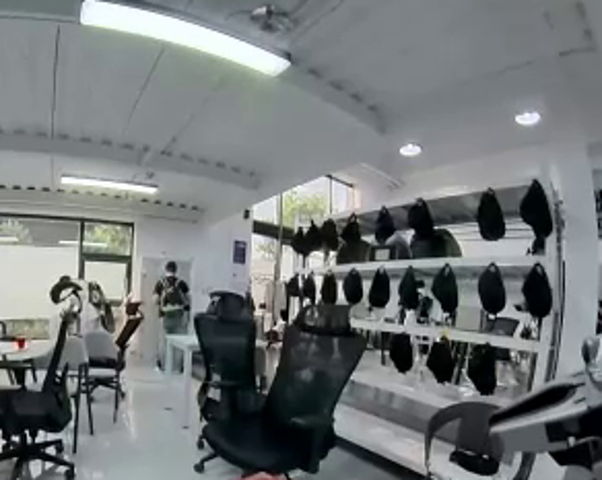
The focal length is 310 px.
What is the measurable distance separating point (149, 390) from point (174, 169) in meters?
2.700

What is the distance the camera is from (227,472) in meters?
1.513

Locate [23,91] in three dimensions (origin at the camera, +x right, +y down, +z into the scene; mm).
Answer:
(-2093, -1478, 1981)

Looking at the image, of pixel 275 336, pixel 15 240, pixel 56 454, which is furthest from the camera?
pixel 275 336

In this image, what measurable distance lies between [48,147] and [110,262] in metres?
1.992

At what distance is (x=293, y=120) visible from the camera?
317.9 centimetres

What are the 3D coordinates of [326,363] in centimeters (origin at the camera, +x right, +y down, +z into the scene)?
(15.7, 61.3, 155.5)

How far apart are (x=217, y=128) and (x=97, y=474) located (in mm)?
3249

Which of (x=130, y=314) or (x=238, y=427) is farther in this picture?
(x=130, y=314)

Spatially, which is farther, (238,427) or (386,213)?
(386,213)

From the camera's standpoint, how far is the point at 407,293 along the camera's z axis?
2050mm

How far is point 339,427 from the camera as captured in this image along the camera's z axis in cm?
223.7

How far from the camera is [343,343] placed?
62.17 inches

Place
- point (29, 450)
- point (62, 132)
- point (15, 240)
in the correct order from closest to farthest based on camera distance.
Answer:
1. point (29, 450)
2. point (62, 132)
3. point (15, 240)

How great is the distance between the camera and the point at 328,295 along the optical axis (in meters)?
2.495

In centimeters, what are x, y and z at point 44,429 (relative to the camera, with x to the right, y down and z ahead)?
(-125.4, 90.0, 97.7)

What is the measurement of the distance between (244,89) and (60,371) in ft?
8.467

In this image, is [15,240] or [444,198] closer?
[444,198]

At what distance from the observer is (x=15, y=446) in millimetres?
990

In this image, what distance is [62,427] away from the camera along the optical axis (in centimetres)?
106.0

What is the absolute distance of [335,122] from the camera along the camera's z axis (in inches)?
126.67

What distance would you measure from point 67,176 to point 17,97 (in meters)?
1.155

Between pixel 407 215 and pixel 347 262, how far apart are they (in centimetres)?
58.1
